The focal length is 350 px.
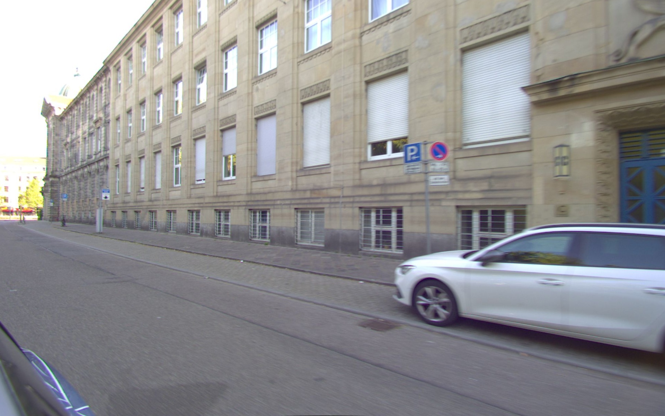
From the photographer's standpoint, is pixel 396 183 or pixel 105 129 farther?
pixel 105 129

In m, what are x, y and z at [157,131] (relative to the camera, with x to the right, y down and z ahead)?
(-12.15, -5.24, 24.77)

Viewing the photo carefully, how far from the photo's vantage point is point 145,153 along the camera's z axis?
25987 millimetres

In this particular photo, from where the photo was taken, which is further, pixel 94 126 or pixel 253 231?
pixel 94 126

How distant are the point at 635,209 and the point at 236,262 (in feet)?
33.1

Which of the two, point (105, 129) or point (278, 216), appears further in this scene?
point (105, 129)

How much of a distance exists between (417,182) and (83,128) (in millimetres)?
47274

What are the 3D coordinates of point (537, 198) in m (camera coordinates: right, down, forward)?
(4.68, -0.18, 7.69)

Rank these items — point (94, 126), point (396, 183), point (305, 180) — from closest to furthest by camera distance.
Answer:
point (396, 183) → point (305, 180) → point (94, 126)

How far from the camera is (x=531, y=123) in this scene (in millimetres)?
8164

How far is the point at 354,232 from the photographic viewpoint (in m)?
11.4

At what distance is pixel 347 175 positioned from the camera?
11.9m

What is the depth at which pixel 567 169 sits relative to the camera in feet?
23.9

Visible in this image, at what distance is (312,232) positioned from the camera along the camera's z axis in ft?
42.9

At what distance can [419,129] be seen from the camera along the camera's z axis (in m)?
9.98

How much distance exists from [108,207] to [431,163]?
34436mm

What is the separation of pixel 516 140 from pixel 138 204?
2661 centimetres

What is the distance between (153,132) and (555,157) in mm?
25516

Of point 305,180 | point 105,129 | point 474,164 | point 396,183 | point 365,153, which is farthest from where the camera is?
point 105,129

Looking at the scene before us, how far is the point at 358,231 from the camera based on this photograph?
11.3m

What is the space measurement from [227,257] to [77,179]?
43.8 metres

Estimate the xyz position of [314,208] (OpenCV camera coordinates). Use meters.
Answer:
(-0.49, 0.05, 12.85)

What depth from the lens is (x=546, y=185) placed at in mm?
7601
